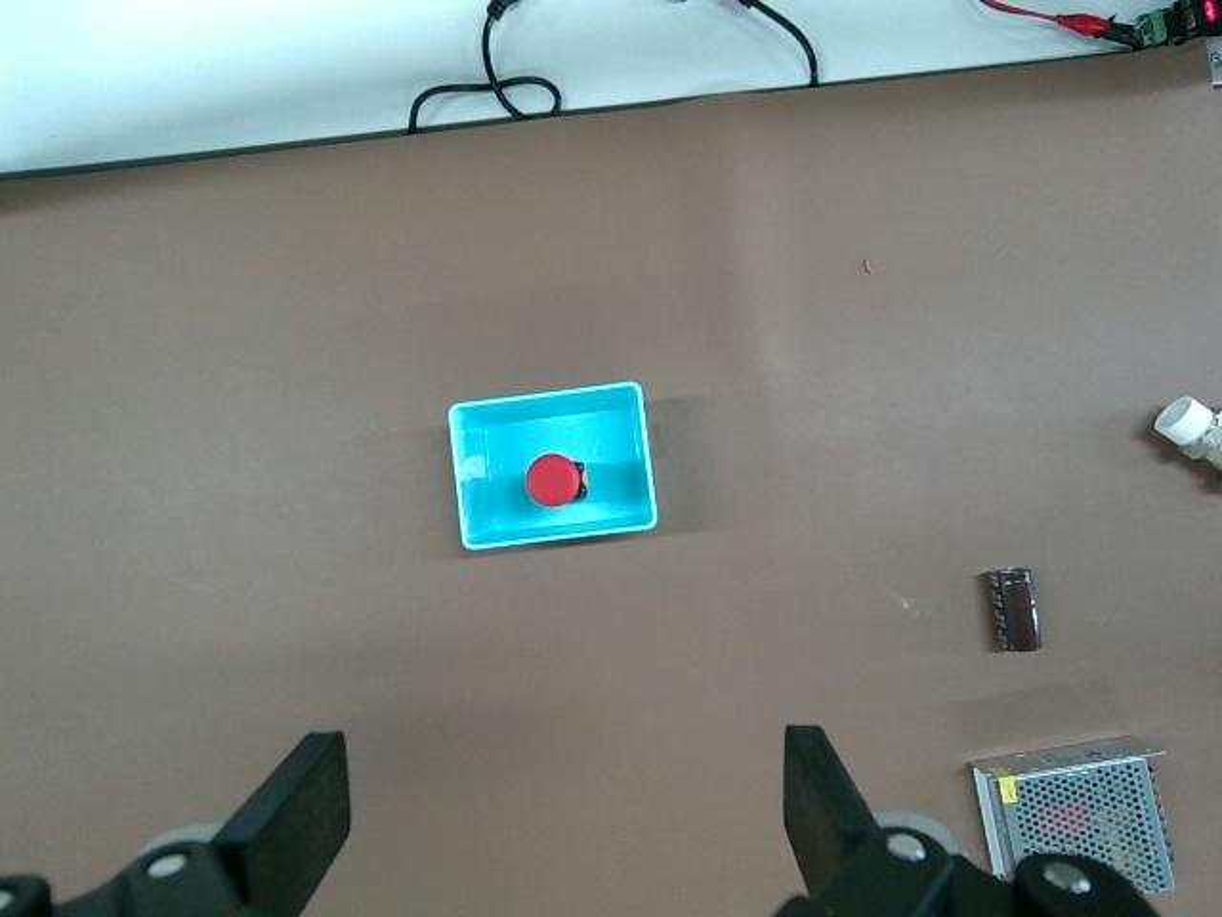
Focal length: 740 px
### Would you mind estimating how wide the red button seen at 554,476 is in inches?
The span of the red button seen at 554,476 from edge to edge is 1.6 inches.

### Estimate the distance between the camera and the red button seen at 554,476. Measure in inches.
Relative to the camera, the red button seen at 554,476 sits at a depth of 20.9 inches.

